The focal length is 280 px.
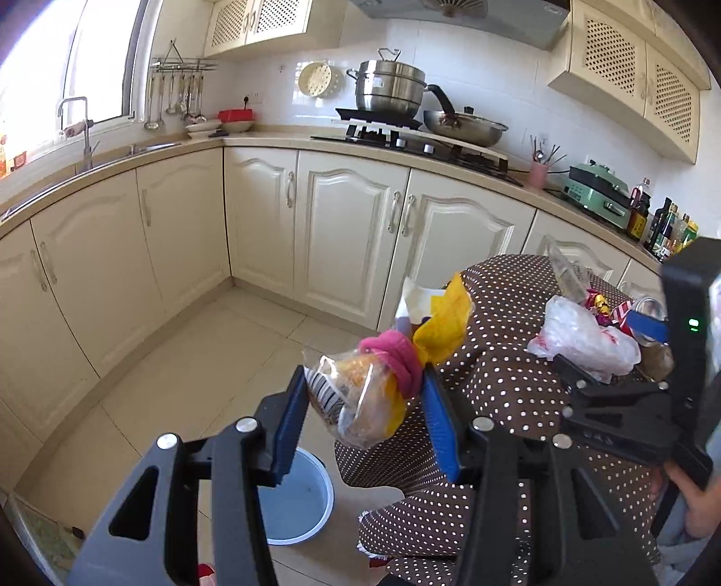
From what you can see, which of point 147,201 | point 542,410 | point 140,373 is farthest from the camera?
point 140,373

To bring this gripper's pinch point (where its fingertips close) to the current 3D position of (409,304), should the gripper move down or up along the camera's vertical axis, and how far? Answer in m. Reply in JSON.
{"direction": "up", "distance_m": 0.033}

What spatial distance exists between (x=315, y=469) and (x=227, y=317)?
2.971 ft

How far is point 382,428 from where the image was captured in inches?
4.02

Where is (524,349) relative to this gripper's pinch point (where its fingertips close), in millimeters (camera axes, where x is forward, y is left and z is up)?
(97, -152, -11)

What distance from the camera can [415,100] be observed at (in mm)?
886

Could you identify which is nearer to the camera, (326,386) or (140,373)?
(326,386)

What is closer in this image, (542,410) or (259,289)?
(542,410)

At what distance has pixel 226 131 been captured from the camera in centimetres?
125.8

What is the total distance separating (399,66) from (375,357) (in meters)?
1.130

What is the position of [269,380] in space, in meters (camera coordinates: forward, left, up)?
(0.968, 0.352, -0.299)

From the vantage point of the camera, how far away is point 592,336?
0.169 meters

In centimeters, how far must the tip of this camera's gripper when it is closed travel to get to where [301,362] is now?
99.2

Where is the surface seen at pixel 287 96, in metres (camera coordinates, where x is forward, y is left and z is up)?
(1.250, 0.441, 1.192)

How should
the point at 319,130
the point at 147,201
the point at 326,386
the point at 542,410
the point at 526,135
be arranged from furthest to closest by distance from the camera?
the point at 319,130, the point at 526,135, the point at 147,201, the point at 542,410, the point at 326,386

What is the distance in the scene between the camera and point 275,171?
933mm

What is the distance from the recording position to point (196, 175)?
88.2 centimetres

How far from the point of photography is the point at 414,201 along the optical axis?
812mm

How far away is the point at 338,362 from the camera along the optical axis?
11.0 centimetres

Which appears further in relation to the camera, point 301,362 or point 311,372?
point 301,362

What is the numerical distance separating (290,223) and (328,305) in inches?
15.03

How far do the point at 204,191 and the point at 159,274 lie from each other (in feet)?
1.273

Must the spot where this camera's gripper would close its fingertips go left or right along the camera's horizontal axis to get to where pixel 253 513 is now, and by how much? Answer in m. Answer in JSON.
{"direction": "left", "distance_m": 0.025}

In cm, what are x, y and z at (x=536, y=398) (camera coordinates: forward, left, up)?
(18.3, -14.0, -7.9)

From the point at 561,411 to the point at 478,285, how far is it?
0.636 feet

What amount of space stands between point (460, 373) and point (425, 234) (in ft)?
2.192

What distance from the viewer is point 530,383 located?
0.641ft
